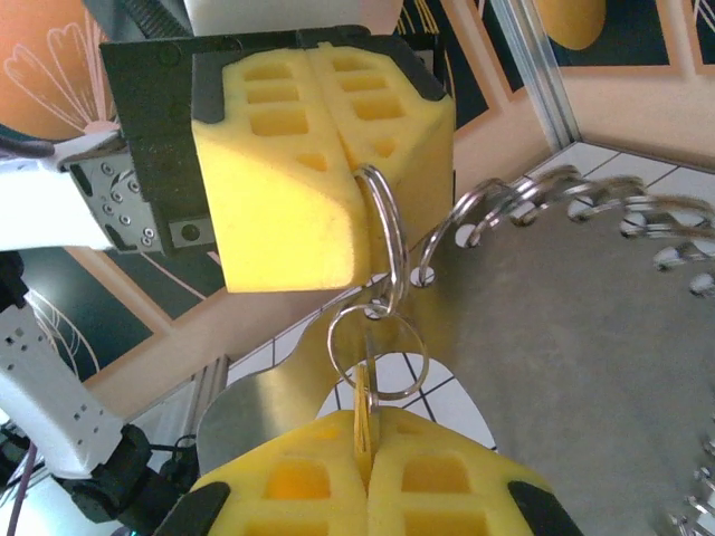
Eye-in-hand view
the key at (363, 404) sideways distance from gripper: 1 millimetre left
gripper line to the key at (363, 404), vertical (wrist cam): 18 millimetres up
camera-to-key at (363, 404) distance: 76 millimetres
